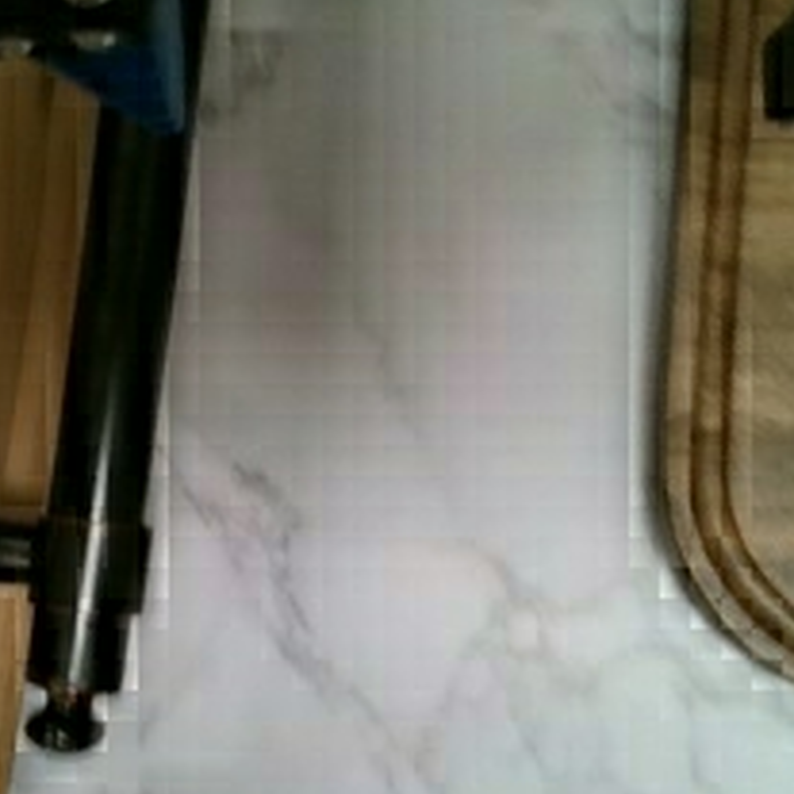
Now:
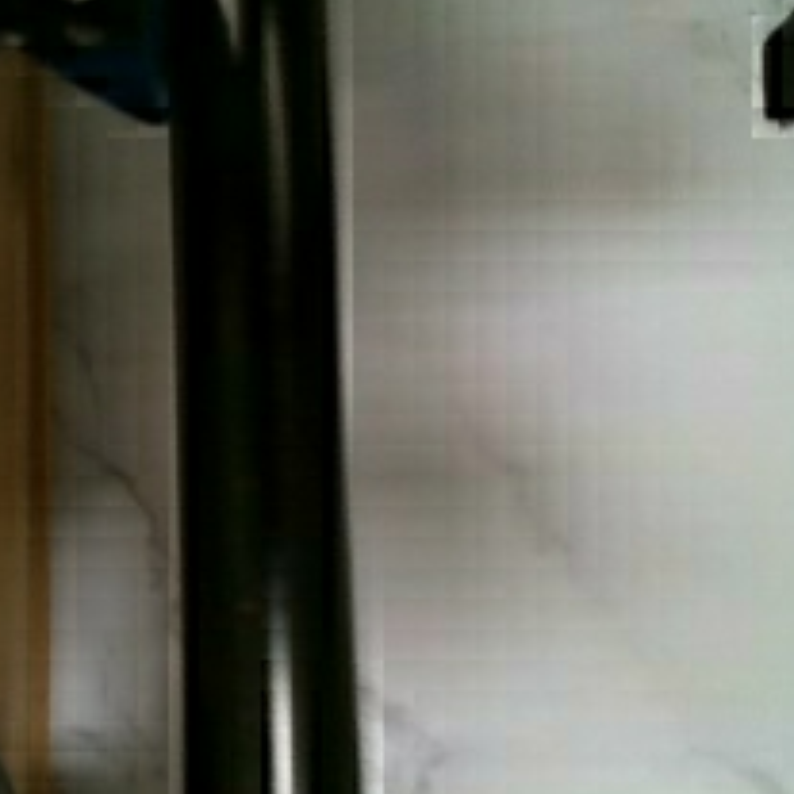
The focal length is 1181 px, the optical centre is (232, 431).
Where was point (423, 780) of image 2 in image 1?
[285, 536]
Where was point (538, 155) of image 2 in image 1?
[435, 122]
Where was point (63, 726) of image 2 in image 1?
hidden
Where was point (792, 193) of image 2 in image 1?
[602, 171]
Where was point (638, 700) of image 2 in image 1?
[432, 502]
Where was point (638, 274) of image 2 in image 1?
[487, 216]
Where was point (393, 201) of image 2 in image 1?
[330, 142]
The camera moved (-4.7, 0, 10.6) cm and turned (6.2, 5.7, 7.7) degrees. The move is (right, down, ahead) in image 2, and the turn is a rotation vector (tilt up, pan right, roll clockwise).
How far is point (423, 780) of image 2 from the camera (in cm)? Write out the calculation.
In image 1: (285, 536)
Lens distortion: small
Corrected for the turn = (285, 536) rotated by (-6.2, -5.7, -7.7) degrees = (190, 666)
Disparity in x = 190 − 423 = -233 px
Pixels from centre = 190 − 232 = -42 px
Depth = (focal length × move right − pixels from centre × move ahead) ÷ disparity = (1181 × (-4.7) − (-42) × 10.6) ÷ (-233) = (-5550.7 − (-445.2)) ÷ (-233) = -5105.5 ÷ (-233) = 21.9 cm
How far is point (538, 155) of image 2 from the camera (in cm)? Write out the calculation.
In image 1: (435, 122)
Lens distortion: small
Corrected for the turn = (435, 122) rotated by (-6.2, -5.7, -7.7) degrees = (279, 242)
Disparity in x = 279 − 538 = -259 px
Pixels from centre = 279 − 232 = 47 px
Depth = (focal length × move right − pixels from centre × move ahead) ÷ disparity = (1181 × (-4.7) − 47 × 10.6) ÷ (-259) = (-5550.7 − 498.2) ÷ (-259) = -6048.9 ÷ (-259) = 23.4 cm
